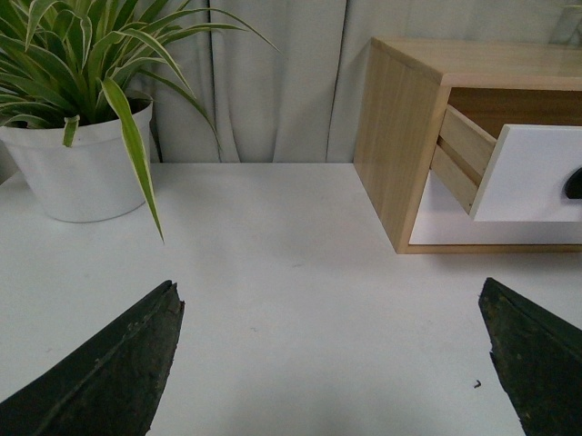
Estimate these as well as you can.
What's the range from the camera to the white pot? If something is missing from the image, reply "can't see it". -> Somewhere near 0.413 m.
